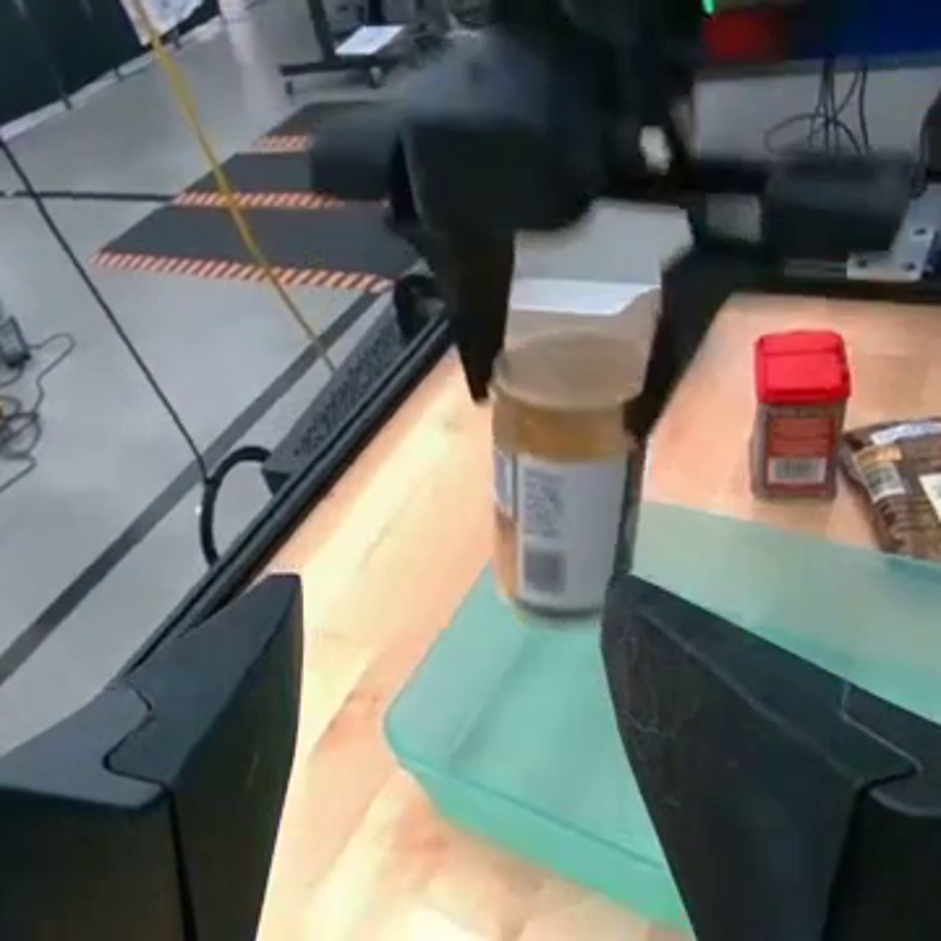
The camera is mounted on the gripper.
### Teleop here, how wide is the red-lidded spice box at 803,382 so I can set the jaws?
4.3 centimeters.

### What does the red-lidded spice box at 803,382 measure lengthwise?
9.6 centimeters.

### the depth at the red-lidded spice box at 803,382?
46.3 centimeters.

